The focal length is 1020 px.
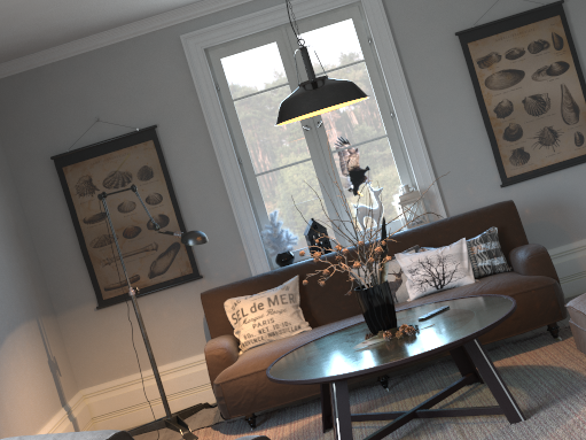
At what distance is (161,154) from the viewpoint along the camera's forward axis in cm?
718

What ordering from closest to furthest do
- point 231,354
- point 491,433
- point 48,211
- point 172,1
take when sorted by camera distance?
point 491,433 → point 231,354 → point 172,1 → point 48,211

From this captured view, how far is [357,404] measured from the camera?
19.5ft

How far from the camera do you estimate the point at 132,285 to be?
7244 mm

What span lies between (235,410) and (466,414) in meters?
1.58

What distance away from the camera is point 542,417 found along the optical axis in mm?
4706

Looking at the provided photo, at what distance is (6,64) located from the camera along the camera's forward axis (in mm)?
7132

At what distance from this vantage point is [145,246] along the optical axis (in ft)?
23.7

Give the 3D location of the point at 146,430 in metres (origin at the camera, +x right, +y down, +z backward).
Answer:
(-0.89, 1.28, -6.23)

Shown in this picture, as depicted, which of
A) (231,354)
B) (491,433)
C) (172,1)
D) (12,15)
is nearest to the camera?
(491,433)

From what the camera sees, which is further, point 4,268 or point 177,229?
point 177,229

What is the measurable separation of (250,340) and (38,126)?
7.39 ft

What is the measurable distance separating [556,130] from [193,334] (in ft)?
9.67

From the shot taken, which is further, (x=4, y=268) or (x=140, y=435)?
(x=140, y=435)

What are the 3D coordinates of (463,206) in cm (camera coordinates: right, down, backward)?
(121, -10, -722)

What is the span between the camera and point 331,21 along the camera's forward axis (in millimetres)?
7194

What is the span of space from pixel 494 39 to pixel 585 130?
899 mm

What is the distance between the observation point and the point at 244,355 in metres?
6.19

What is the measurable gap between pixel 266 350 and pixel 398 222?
167 centimetres

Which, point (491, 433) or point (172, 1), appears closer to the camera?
point (491, 433)

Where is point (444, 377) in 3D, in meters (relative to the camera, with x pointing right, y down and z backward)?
(0.88, 0.91, -5.97)

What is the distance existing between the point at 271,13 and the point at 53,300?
2.57 metres

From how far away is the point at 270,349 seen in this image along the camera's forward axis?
240 inches
